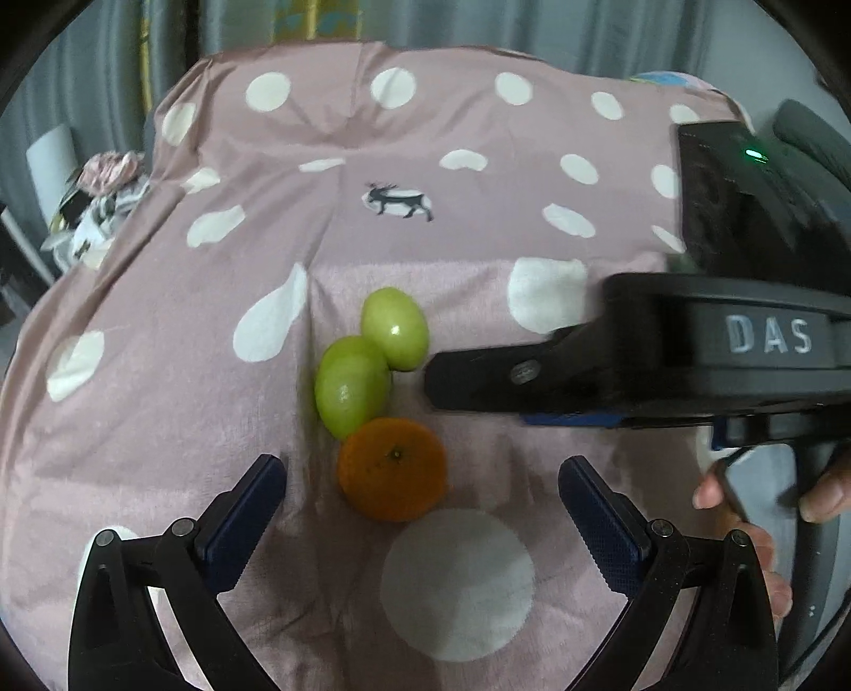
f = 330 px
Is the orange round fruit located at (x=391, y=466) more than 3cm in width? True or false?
true

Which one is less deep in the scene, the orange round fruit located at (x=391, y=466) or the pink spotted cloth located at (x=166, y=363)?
the orange round fruit

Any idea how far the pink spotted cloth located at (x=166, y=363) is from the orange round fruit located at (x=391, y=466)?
16.0cm

